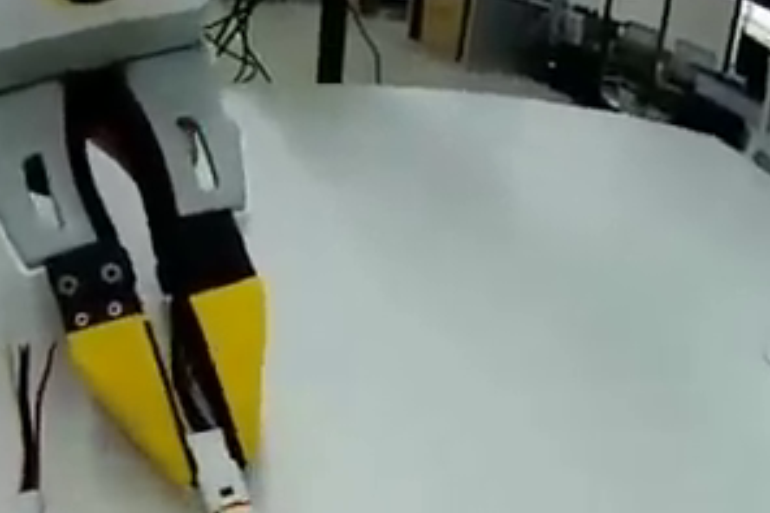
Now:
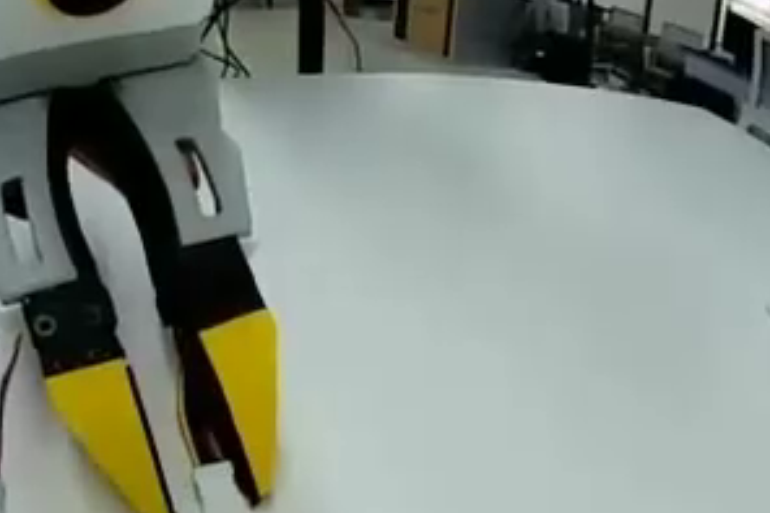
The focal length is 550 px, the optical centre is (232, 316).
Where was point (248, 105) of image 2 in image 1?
[264, 105]
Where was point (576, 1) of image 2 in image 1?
[591, 13]
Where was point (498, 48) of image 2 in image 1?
[510, 55]
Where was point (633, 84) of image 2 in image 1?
[643, 99]
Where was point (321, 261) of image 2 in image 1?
[344, 286]
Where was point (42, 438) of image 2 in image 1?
[79, 453]
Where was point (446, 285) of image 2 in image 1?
[461, 317]
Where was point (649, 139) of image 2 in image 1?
[659, 169]
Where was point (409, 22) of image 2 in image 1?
[424, 23]
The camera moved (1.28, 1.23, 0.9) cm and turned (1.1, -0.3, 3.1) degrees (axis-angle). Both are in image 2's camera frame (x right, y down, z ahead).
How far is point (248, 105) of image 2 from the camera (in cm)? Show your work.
In image 1: (264, 105)
Lens distortion: too large to triangulate
Depth ≈ 44.2 cm
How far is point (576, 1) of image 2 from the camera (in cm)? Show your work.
In image 1: (591, 13)
Lens distortion: too large to triangulate
Depth ≈ 390.2 cm
